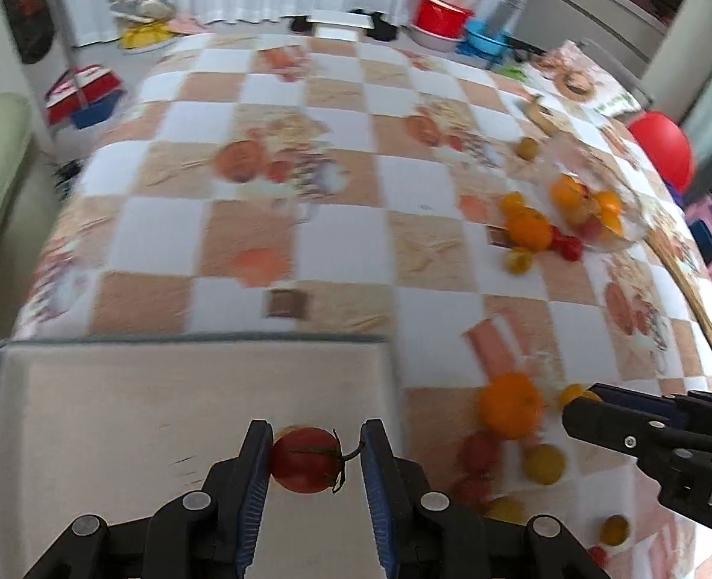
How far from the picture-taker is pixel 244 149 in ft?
0.917

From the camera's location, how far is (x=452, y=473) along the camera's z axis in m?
0.184

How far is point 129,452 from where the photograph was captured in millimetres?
148

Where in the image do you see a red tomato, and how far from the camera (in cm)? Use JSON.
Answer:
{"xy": [302, 461], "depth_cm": 10.2}

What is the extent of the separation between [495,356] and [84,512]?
25.9 centimetres

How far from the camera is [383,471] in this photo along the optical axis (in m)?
0.083

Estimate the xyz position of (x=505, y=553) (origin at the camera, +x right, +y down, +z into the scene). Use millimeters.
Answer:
(33, 52, 58)

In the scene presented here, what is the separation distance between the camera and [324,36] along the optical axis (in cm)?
147.7

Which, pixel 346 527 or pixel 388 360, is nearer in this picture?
pixel 346 527

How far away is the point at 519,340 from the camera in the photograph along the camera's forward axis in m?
0.237

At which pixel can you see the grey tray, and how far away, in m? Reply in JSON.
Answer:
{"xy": [84, 404], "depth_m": 0.153}

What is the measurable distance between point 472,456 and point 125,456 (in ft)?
0.598

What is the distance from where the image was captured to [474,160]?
0.329 meters

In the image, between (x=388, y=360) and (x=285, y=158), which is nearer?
(x=388, y=360)

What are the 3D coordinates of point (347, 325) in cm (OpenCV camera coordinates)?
(-0.5, 2.1, 21.8)

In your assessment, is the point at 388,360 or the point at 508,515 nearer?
the point at 508,515

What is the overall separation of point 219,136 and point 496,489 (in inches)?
13.02

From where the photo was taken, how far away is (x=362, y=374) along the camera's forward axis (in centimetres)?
19.7

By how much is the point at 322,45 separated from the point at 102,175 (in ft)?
1.058
